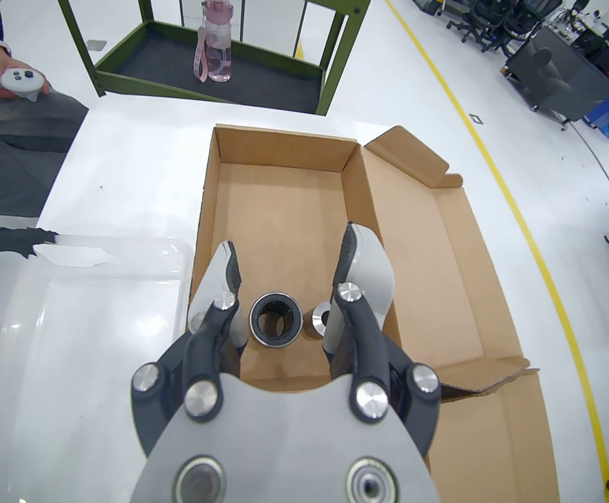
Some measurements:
Camera-wise, the spot at 217,288 or the small metal bushing at 318,320, which is closer? Format: JSON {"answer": "spot at 217,288"}
How far is the spot at 115,306 from where the picture was taken in centimetres? No need to be exact. Format: JSON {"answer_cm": 26}
What's the range from the camera to the green rack at 212,86 in centimetres? No need to be exact. Format: JSON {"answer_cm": 71}
I'd like to know the distance between the green rack at 212,86 and the spot at 133,114. Use centimetres. No need to be exact. Format: JSON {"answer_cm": 44}
Answer this for the image: the spot at 417,392 closer to the camera than the spot at 397,217? Format: JSON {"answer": true}
Is the spot at 133,114 or is the spot at 373,74 the farther one from the camera? Format: JSON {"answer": "spot at 373,74"}
